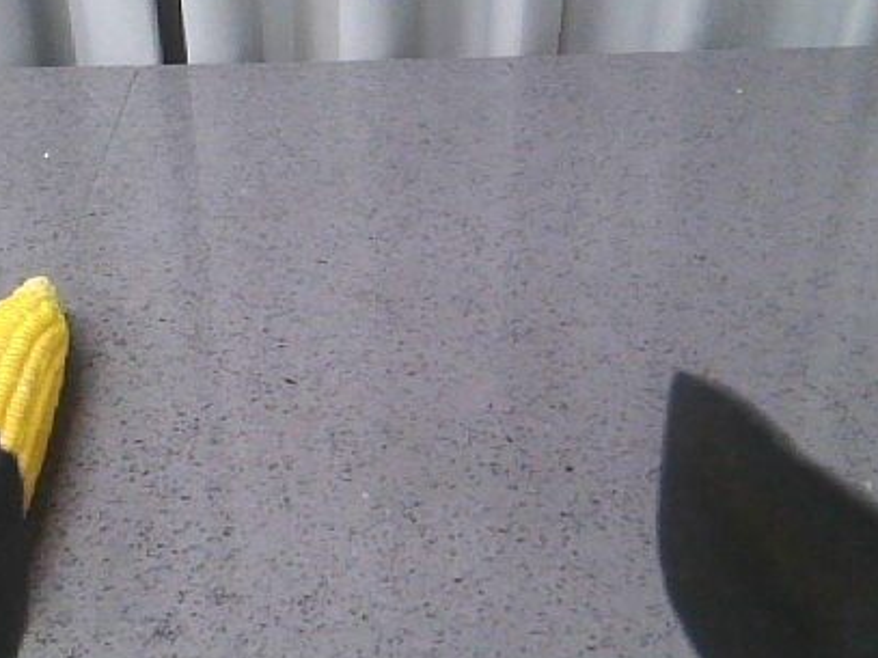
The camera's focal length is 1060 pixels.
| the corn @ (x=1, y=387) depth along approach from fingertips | 0.257 m |
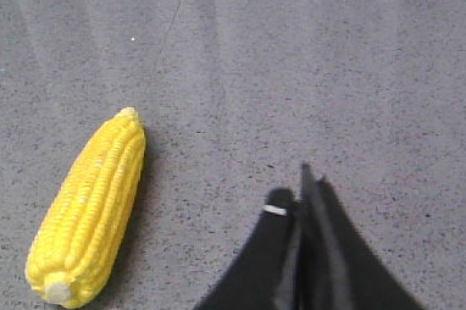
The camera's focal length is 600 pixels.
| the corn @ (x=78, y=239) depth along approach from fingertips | 0.197 m |
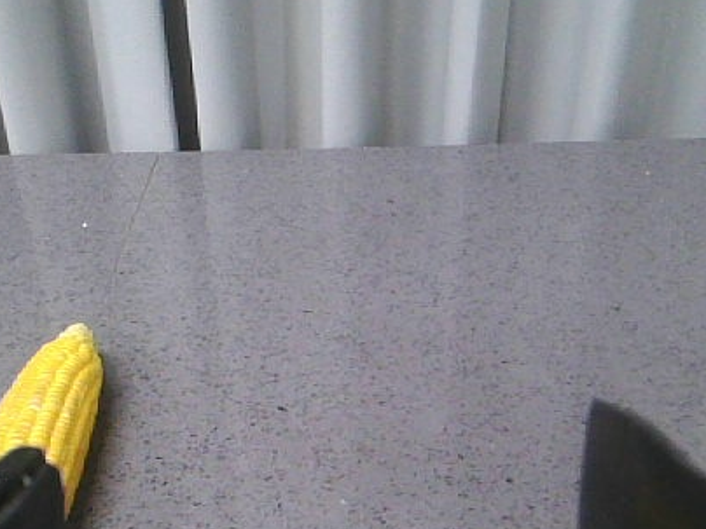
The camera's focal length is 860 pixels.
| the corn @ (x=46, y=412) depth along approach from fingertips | 0.255 m |
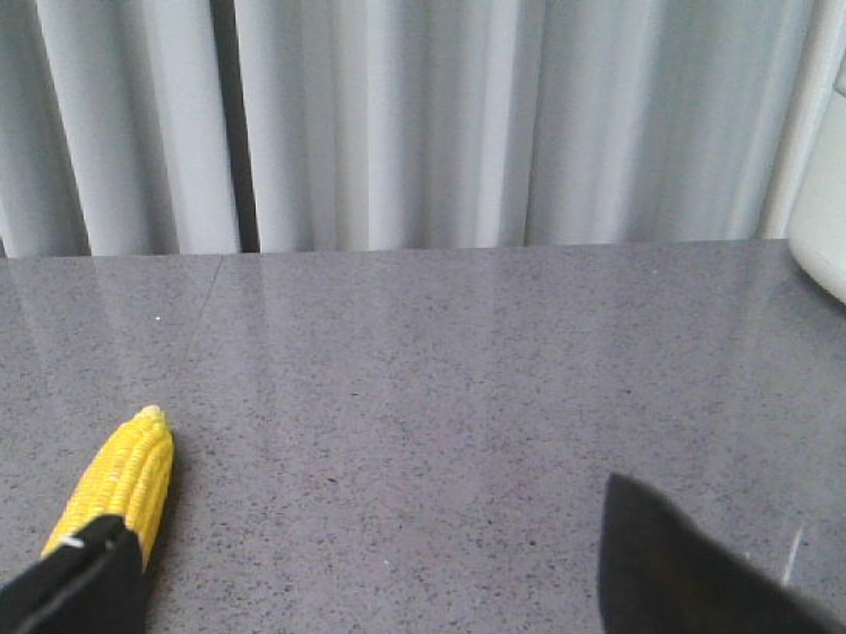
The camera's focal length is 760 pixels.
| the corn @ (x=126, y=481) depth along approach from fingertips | 0.260 m |
